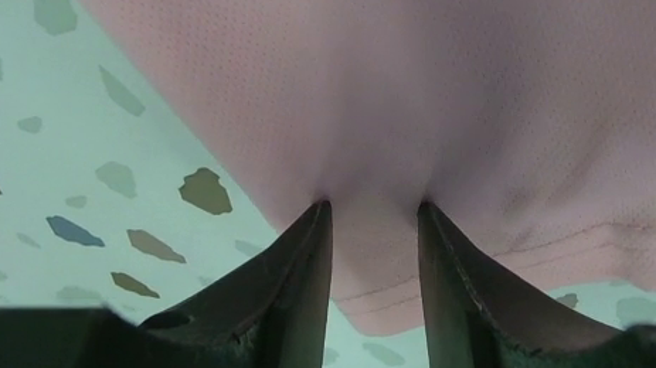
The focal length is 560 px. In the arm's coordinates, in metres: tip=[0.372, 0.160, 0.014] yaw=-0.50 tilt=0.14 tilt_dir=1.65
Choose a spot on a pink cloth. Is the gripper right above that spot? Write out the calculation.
Pink cloth: pixel (532, 14)
Where the gripper would land: (373, 209)
Gap right in the picture ≈ 0.030 m
Gap up in the picture ≈ 0.061 m
Picture right, in the arm's axes = (cos(yaw), sin(yaw)) = (cos(-0.50), sin(-0.50)) = (0.878, -0.479)
Picture up, in the arm's axes = (-sin(yaw), cos(yaw)) = (0.479, 0.878)
Move = gap right × picture right + gap up × picture up = 0.030 × (0.878, -0.479) + 0.061 × (0.479, 0.878) = (0.056, 0.039) m
New position = tip + move = (0.372, 0.160) + (0.056, 0.039) = (0.428, 0.199) m
Length of the move = √(0.056² + 0.039²) = 0.068 m
Lined up (within 0.02 m)? 0.068 ≥ 0.02, so no
